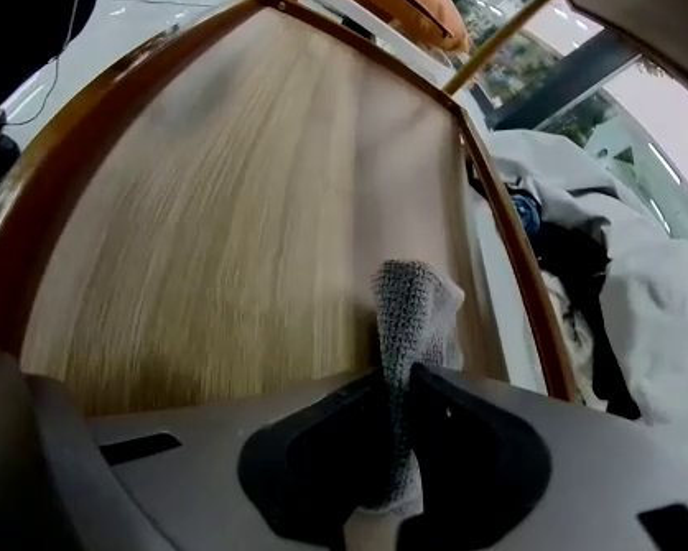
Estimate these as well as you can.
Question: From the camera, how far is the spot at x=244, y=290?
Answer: 95 mm

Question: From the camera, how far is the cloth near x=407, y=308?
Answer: 100 mm

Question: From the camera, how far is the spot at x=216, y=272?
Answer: 92 mm

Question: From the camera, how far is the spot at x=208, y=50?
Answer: 117 mm

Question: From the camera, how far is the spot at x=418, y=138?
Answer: 209 mm

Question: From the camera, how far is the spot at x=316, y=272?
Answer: 115 mm

